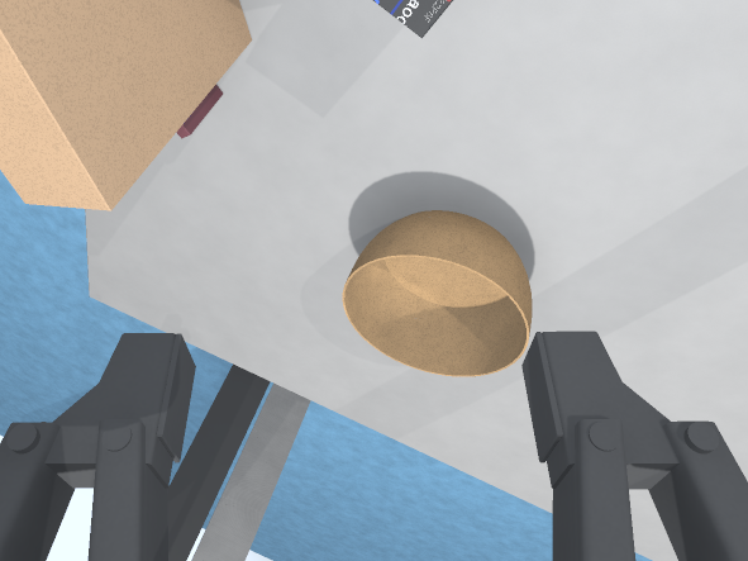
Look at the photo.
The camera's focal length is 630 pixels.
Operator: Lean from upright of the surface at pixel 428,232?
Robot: 7 degrees
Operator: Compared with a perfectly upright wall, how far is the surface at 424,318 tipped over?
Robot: 21 degrees
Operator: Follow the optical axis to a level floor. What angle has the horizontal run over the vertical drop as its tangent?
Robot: 52 degrees
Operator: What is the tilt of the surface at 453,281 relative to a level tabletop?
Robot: 0 degrees
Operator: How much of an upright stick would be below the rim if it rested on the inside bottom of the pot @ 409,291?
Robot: 70 millimetres
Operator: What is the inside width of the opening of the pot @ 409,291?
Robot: 161 millimetres
